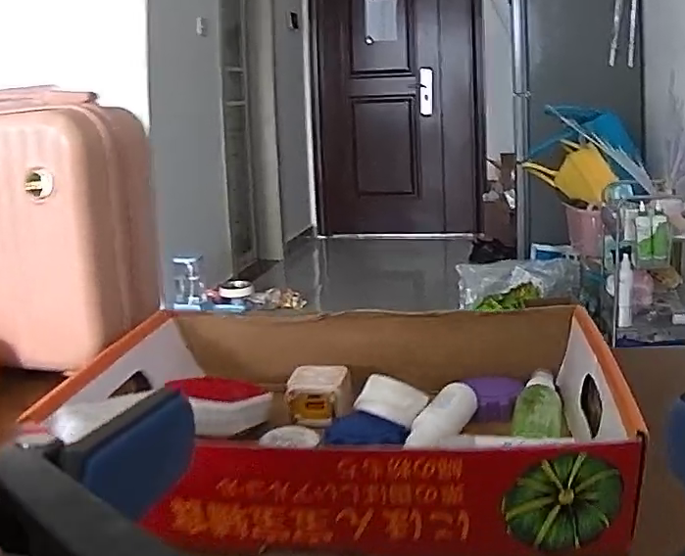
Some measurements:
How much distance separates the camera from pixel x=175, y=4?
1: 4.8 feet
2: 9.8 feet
2
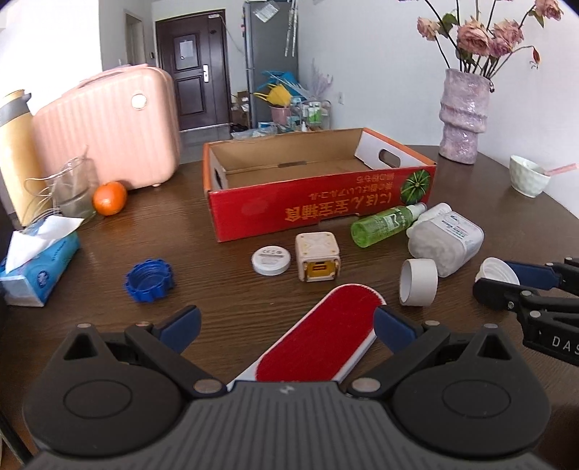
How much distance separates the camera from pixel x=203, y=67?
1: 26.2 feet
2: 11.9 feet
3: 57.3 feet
2
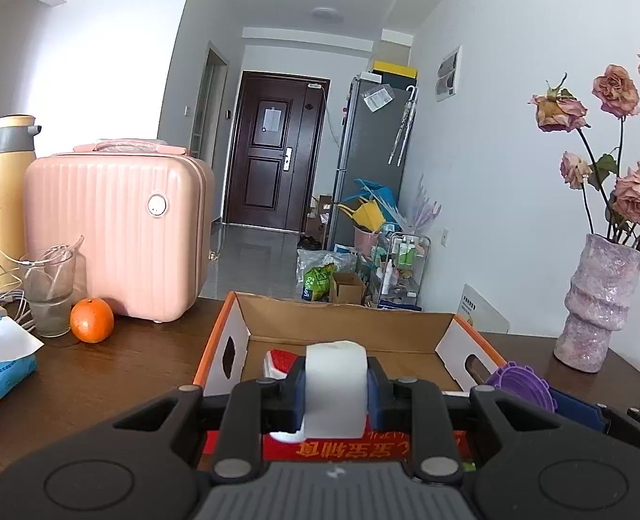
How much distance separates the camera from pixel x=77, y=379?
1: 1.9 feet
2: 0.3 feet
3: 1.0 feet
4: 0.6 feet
3
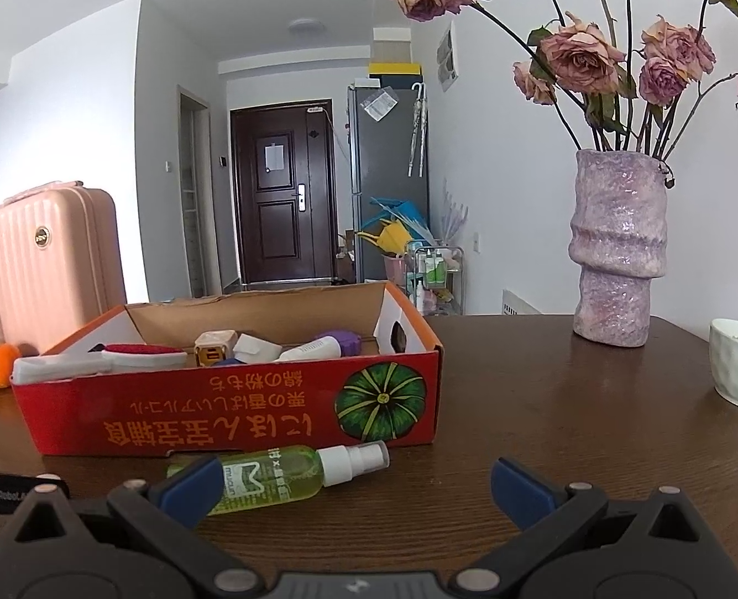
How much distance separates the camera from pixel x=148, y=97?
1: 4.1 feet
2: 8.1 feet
2
